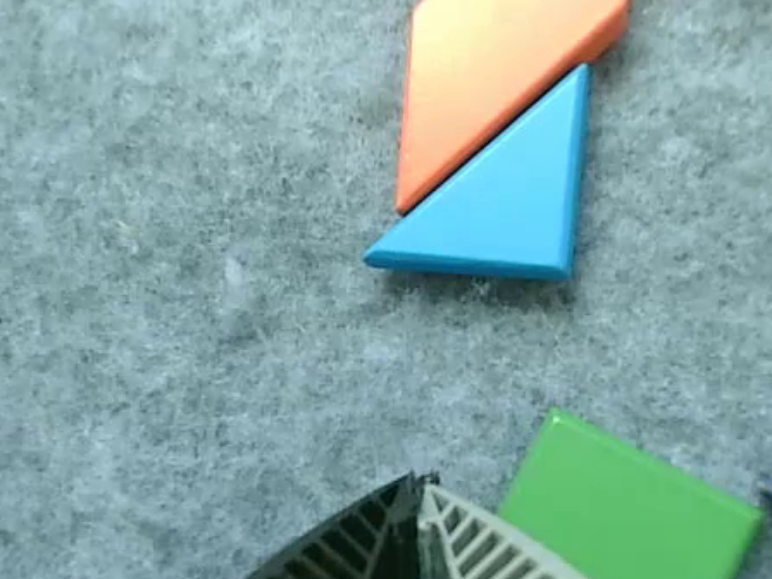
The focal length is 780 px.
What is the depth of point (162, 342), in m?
0.14
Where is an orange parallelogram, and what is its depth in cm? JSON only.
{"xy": [498, 35], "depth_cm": 12.6}
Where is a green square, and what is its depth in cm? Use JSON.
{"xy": [662, 540], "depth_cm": 11.8}
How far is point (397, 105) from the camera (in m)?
0.14
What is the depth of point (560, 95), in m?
0.12
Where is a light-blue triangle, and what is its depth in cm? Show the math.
Position in the image: (502, 216)
Endpoints: (471, 158), (570, 271)
Span in pixels = √((570 - 471)² + (271 - 158)²) = 150 px
Physical span ≈ 2.5 cm
Distance = focal length · physical span / span in pixels = 780 · 2.5 / 150 = 13.0 cm
